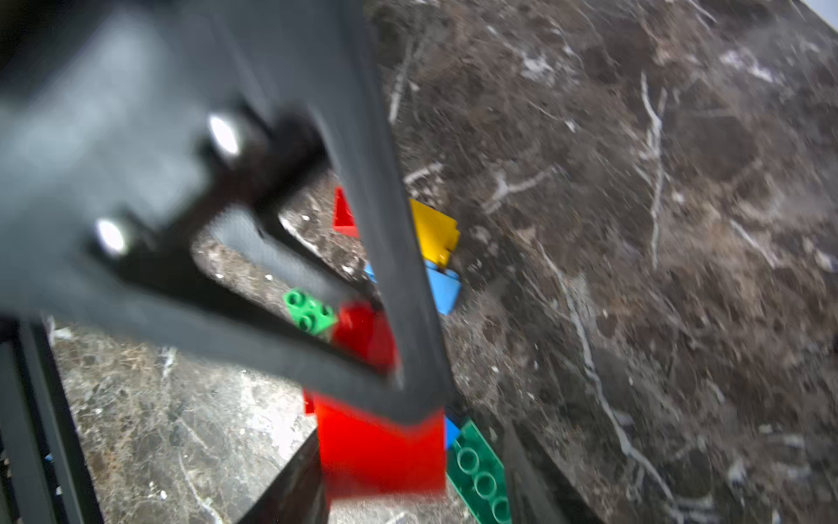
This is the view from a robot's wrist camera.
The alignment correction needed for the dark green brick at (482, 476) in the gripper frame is 42 mm to the right and 102 mm down.
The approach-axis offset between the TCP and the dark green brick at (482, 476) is 48 mm.
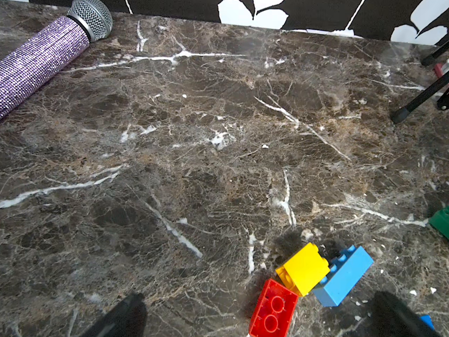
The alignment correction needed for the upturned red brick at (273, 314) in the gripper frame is 18 mm to the right and 127 mm down.
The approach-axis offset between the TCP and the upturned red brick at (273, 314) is 78 mm.
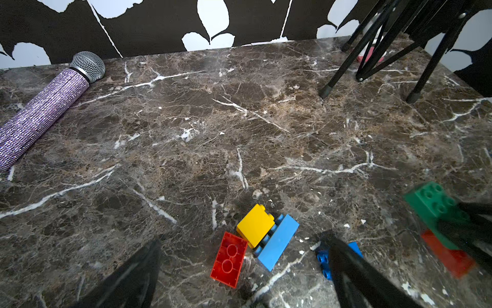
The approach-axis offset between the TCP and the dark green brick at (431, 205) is 85 mm.
